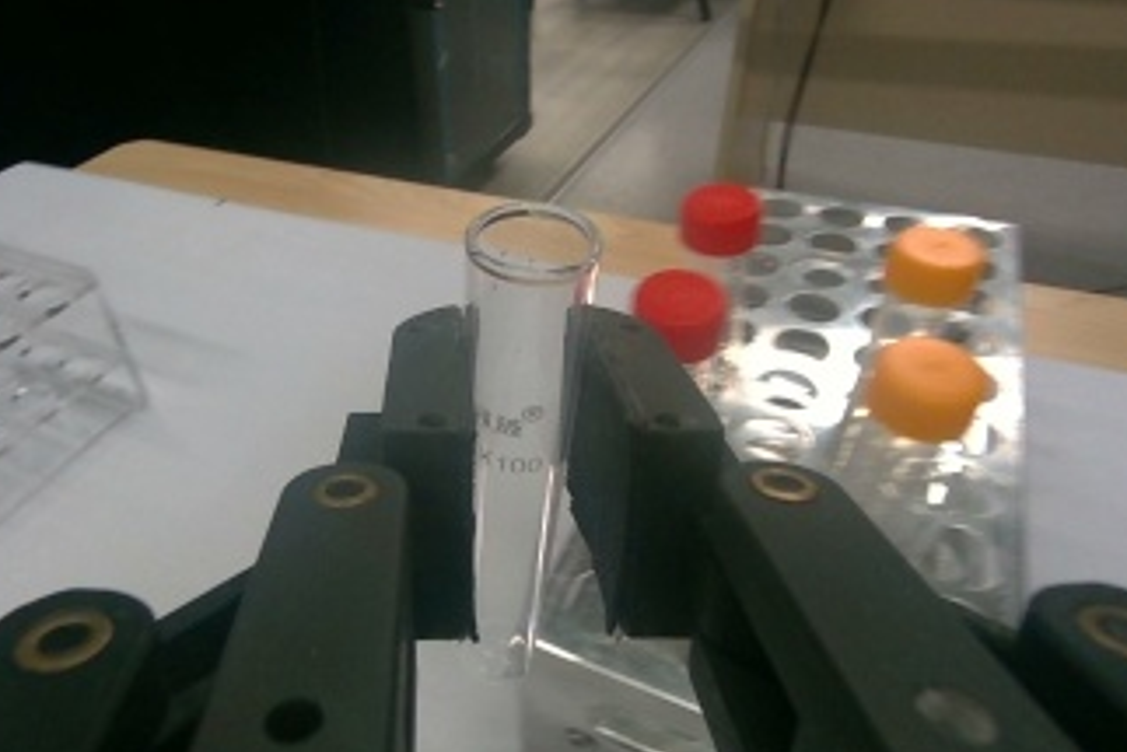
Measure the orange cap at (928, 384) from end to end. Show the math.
Actual size ≈ 2.1 cm
Endpoints: (911, 438), (943, 342)
Apparent size = sqrt((943 - 911)^2 + (438 - 342)^2) = 101 px
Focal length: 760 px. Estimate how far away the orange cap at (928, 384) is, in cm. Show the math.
Distance = focal length * actual size / apparent size = 760 * 2.1 / 101 = 15.8 cm
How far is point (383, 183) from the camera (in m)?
0.570
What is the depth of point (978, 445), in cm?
20.7
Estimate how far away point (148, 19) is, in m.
1.247
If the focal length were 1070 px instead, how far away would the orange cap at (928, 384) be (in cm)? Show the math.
Distance = focal length * actual size / apparent size = 1070 * 2.1 / 101 = 22.2 cm
